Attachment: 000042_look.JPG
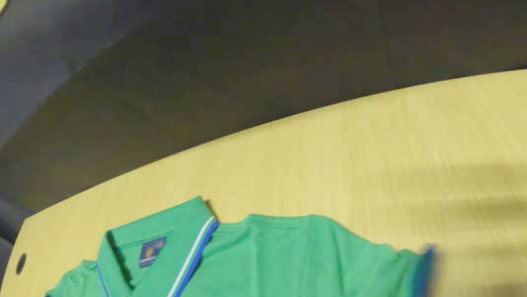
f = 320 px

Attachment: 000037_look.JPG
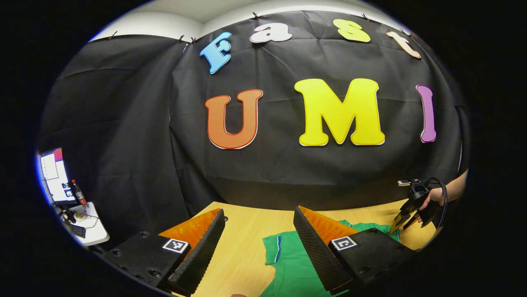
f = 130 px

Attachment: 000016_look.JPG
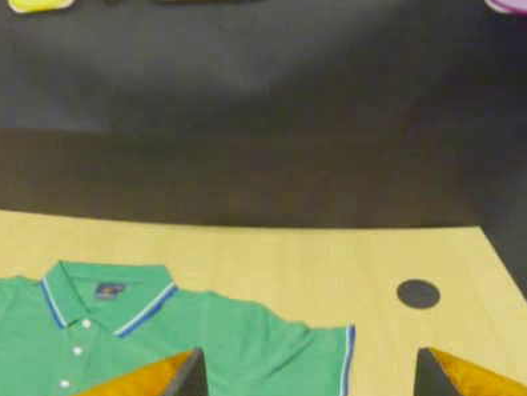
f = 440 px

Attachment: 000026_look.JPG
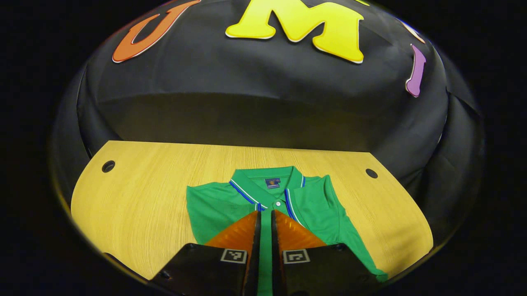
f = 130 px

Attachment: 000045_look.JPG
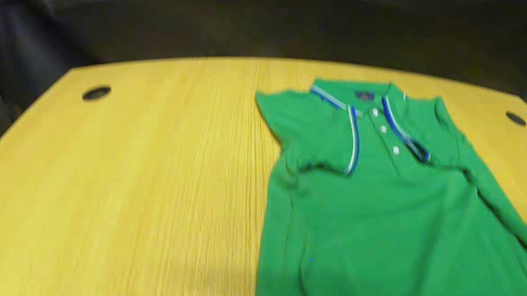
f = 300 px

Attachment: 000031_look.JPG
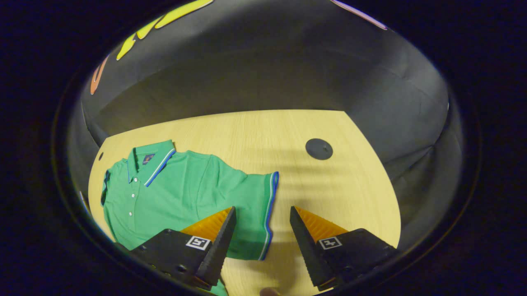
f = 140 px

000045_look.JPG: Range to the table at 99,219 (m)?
0.25 m
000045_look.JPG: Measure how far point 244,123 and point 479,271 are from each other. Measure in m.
0.34 m
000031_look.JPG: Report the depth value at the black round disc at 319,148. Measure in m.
0.23 m
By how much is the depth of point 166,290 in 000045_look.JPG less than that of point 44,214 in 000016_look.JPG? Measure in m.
0.42 m
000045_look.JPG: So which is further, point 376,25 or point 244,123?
point 376,25
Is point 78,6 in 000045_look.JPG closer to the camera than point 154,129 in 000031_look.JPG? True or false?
false
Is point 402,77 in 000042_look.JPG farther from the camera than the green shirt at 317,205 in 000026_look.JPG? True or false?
true
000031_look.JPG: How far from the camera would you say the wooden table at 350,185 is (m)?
0.18 m
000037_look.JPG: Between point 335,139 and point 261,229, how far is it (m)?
0.43 m
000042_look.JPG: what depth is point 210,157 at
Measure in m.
0.36 m
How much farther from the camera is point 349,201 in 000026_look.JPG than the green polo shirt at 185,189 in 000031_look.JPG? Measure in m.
0.05 m
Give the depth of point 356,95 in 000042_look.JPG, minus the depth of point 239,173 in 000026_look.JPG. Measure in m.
0.06 m
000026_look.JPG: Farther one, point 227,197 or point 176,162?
point 176,162
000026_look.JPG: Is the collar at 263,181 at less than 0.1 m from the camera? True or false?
false
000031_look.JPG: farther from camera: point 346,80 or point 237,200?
point 346,80
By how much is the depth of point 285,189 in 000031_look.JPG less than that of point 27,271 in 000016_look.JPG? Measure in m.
0.32 m
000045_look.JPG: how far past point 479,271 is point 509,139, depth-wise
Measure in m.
0.21 m
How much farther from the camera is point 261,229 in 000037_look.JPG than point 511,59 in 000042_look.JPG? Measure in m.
0.13 m
